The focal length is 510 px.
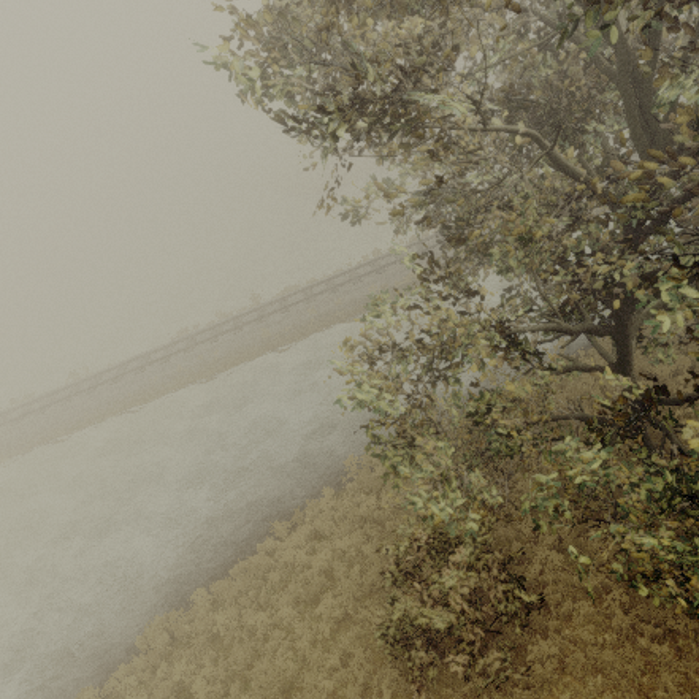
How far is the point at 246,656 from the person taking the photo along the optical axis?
37.6ft

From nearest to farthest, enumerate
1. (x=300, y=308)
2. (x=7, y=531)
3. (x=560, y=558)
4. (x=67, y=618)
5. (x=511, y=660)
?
1. (x=511, y=660)
2. (x=560, y=558)
3. (x=67, y=618)
4. (x=7, y=531)
5. (x=300, y=308)

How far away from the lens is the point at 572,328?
29.3ft

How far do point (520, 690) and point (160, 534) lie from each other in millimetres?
12666

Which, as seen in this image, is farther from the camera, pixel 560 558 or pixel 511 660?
pixel 560 558

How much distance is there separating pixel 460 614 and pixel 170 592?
947 centimetres

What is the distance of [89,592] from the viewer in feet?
53.0

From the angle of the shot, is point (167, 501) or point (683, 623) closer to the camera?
point (683, 623)

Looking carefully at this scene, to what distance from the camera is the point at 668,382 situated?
540 inches

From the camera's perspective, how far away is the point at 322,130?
6141mm

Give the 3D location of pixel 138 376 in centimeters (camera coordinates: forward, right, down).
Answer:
(2800, -1115, 153)

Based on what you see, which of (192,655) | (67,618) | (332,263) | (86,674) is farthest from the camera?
(332,263)

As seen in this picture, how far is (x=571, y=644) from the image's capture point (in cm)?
933

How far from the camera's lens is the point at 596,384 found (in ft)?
48.1

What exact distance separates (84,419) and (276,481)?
14685mm

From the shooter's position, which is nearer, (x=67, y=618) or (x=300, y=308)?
(x=67, y=618)

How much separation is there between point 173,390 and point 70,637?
13.3 m
